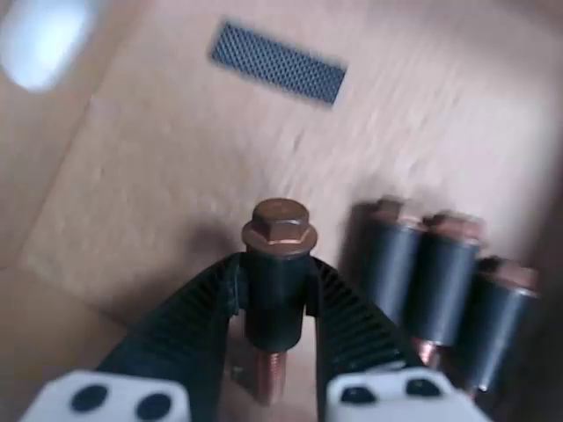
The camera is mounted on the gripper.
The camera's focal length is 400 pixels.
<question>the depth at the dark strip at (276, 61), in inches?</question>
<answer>I'd estimate 5.8 in.</answer>
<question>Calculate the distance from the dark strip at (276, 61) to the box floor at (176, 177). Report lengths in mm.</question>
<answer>Roughly 56 mm in a straight line.</answer>
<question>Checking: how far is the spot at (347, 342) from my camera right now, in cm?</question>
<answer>It's about 9.3 cm away.</answer>
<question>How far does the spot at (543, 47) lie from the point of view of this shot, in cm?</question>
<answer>15.2 cm, roughly.</answer>
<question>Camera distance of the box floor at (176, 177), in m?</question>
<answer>Looks like 0.143 m.</answer>
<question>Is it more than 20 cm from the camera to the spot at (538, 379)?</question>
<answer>No</answer>
